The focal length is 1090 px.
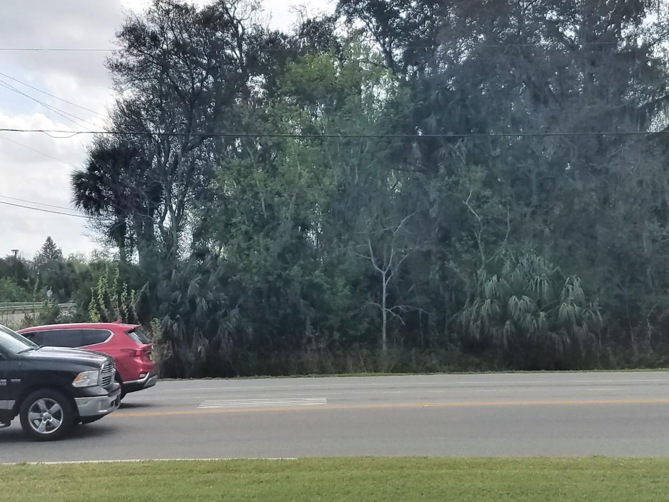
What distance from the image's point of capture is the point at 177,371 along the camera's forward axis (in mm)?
38034

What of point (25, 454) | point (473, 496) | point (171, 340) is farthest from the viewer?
point (171, 340)

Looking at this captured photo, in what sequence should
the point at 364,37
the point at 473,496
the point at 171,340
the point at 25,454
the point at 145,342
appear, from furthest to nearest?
the point at 364,37 > the point at 171,340 > the point at 145,342 > the point at 25,454 > the point at 473,496

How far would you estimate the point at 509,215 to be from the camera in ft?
128

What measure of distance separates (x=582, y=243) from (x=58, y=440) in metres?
26.5

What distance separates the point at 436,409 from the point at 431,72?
24.6m

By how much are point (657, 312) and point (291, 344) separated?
12.7 m

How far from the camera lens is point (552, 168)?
129 feet

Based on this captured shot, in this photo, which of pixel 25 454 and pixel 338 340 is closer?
pixel 25 454

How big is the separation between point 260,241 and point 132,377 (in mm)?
18104

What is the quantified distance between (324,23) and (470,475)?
36.8 metres

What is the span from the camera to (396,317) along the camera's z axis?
39.3 m

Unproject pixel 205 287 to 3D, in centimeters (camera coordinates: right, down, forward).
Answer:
(-465, 129, 3906)

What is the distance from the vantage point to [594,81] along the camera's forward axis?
39955mm

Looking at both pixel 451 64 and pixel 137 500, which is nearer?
pixel 137 500

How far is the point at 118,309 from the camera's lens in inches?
1534

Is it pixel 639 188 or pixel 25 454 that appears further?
pixel 639 188

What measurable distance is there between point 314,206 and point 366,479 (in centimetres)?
2864

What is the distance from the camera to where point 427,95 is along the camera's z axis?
41.5 m

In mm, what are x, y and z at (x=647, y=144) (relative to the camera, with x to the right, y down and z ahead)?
(11211, -3809, 39298)

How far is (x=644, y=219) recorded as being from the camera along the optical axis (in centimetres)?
3850

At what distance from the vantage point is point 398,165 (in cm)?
4084

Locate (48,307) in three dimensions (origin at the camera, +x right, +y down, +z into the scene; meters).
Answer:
(-11.07, 2.16, 42.03)
